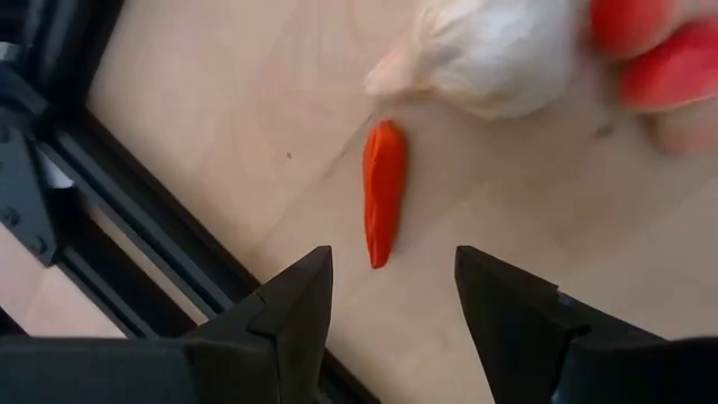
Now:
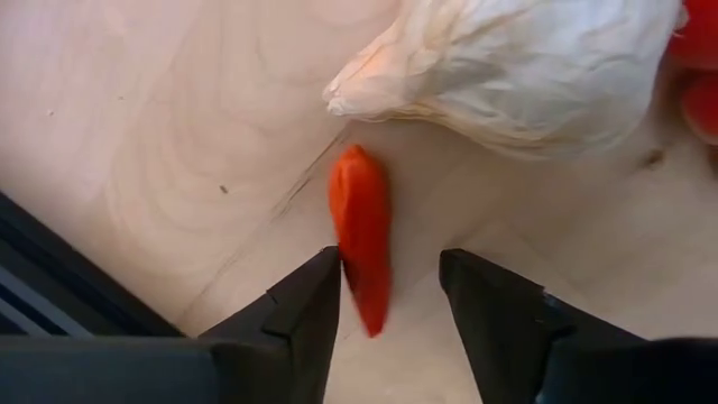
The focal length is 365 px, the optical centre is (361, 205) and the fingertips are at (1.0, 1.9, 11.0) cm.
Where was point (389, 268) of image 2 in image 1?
[398, 217]
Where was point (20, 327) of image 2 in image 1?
[137, 265]
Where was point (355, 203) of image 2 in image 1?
[378, 165]
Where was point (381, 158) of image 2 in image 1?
[404, 130]
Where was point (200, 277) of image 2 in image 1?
[265, 225]
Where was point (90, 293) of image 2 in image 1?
[189, 235]
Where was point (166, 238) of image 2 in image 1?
[245, 194]
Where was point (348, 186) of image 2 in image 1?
[376, 152]
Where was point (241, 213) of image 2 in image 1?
[299, 174]
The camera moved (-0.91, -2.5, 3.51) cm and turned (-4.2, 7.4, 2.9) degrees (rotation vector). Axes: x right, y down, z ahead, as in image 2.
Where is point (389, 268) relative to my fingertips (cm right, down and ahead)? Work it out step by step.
Same point in image 1: (398, 217)
Lens distortion: small
With the camera's turn undone = (398, 217) rotated by (4.2, -7.4, -2.9) degrees = (351, 190)
Shift in y = 190 - 268 = -78 px
Pixels from centre = 190 - 205 = -15 px
Depth = (focal length * move down - pixels from centre * move ahead) / shift = (365 * (-2.5) - (-15) * 3.51) / (-78) = (-912.5 - (-52.65)) / (-78) = -859.85 / (-78) = 11.0 cm
Right of the camera = (x - centre x) * depth / focal length = (389 - 361) * 11.0 / 365 = 0.8 cm
Down from the camera = (y - centre y) * depth / focal length = (268 - 205) * 11.0 / 365 = 1.9 cm
From the fingertips = (right, down, depth) - fingertips = (0.8, 1.9, 11.0) - (1.0, 1.9, 11.0) = (-0.2, 0.0, 0.0) cm
Would closing now pinch that exact spot? yes
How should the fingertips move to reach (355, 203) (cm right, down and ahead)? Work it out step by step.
Same point in image 1: (378, 165)
Lens distortion: small
With the camera's turn undone = (378, 165) rotated by (4.2, -7.4, -2.9) degrees = (328, 138)
Shift in y = 138 - 203 = -65 px
Pixels from centre = 138 - 205 = -67 px
Depth = (focal length * move down - pixels from centre * move ahead) / shift = (365 * (-2.5) - (-67) * 3.51) / (-65) = (-912.5 - (-235.17)) / (-65) = -677.33 / (-65) = 10.4 cm
Right of the camera = (x - centre x) * depth / focal length = (355 - 361) * 10.4 / 365 = -0.2 cm
Down from the camera = (y - centre y) * depth / focal length = (203 - 205) * 10.4 / 365 = -0.1 cm
From the fingertips = (right, down, depth) - fingertips = (-0.2, -0.1, 10.4) - (1.0, 1.9, 11.0) = (-1.2, -2.0, -0.6) cm
Would closing now pinch that exact spot? no
